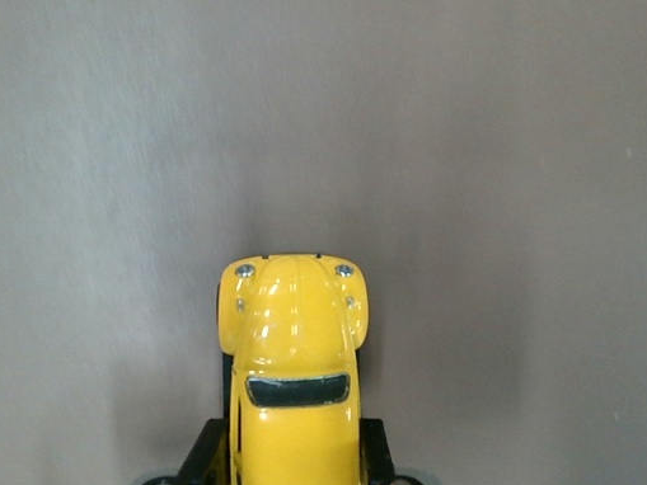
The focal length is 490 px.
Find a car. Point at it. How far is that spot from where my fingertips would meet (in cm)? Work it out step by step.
Where the fingertips would meet: pixel (293, 445), depth ≈ 16.4 cm
Car: pixel (291, 395), depth ≈ 13.5 cm
Ahead = object depth - fingertip depth = 13.5 - 16.4 = -2.9 cm
Right of the fingertips ≈ 0.1 cm
Down from the fingertips ≈ -2.5 cm
Distance = sqrt(ahead^2 + right^2 + down^2) = sqrt((-2.9)^2 + 0.1^2 + (-2.5)^2) = 3.8 cm
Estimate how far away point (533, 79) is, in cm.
18.0
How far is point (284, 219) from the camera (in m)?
0.169
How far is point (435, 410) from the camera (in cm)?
18.2
